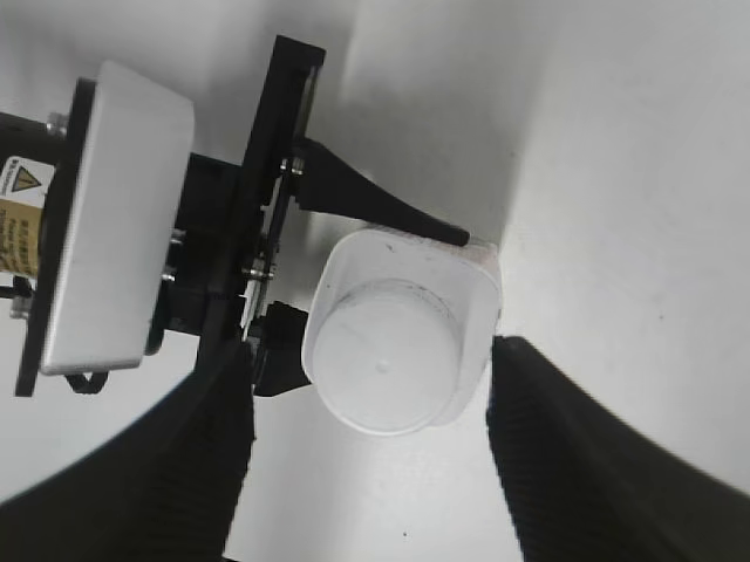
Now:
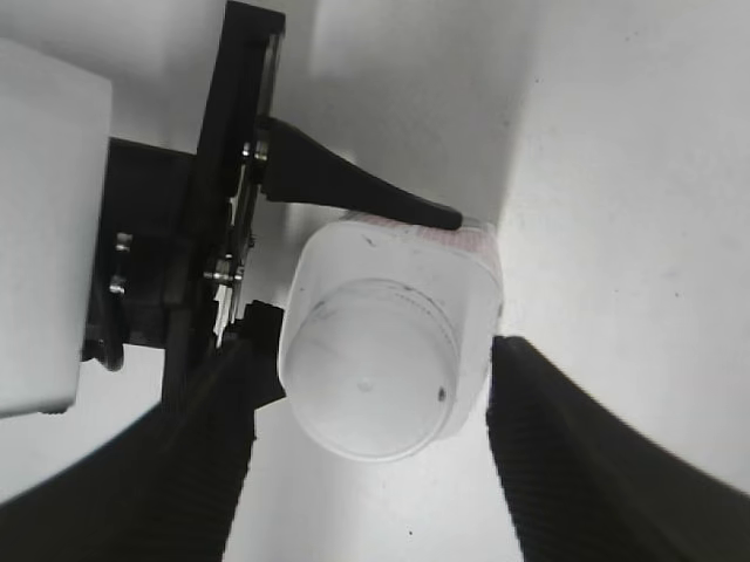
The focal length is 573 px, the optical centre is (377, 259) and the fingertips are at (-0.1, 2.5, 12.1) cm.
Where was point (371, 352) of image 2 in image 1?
[389, 338]
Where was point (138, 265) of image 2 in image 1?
[187, 257]
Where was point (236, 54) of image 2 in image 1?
[281, 81]
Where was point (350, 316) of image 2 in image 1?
[372, 308]
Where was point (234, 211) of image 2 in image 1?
[269, 217]
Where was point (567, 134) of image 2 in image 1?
[565, 168]
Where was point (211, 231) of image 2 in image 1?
[250, 233]
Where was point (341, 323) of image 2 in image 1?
[364, 313]
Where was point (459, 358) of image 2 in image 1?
[462, 353]
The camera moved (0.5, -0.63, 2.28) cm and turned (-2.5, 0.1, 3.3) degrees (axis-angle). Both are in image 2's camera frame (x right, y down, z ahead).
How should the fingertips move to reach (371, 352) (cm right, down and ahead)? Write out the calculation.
Match in image 1: (389, 338)
Lens distortion: small
With the camera's turn undone = (389, 338) rotated by (2.5, -0.1, -3.3) degrees = (392, 312)
Shift in y = 312 - 352 = -40 px
Pixels from centre = 312 - 259 = 53 px
Depth = (focal length * move down - pixels from centre * move ahead) / shift = (573 * (-0.63) - 53 * 2.28) / (-40) = (-360.99 - 120.84) / (-40) = -481.83 / (-40) = 12.0 cm
Right of the camera = (x - centre x) * depth / focal length = (371 - 377) * 12.0 / 573 = -0.1 cm
Down from the camera = (y - centre y) * depth / focal length = (352 - 259) * 12.0 / 573 = 1.9 cm
Offset = (right, down, depth) - fingertips = (-0.1, 1.9, 12.0) - (-0.1, 2.5, 12.1) = (0.0, -0.6, -0.1) cm
Between the fingers? yes
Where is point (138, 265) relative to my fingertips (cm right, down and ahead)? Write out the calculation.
Match in image 1: (187, 257)
Lens distortion: small
With the camera's turn undone = (187, 257) rotated by (2.5, -0.1, -3.3) degrees = (185, 243)
Shift in x = 185 - 138 = 47 px
Pixels from centre = 185 - 377 = -192 px
Depth = (focal length * move right - pixels from centre * move ahead) / shift = (573 * 0.5 - (-192) * 2.28) / 47 = (286.5 - (-437.76)) / 47 = 724.26 / 47 = 15.4 cm
Right of the camera = (x - centre x) * depth / focal length = (138 - 377) * 15.4 / 573 = -6.4 cm
Down from the camera = (y - centre y) * depth / focal length = (265 - 259) * 15.4 / 573 = 0.2 cm
Offset = (right, down, depth) - fingertips = (-6.4, 0.2, 15.4) - (-0.1, 2.5, 12.1) = (-6.3, -2.3, 3.3) cm
Between the fingers? no
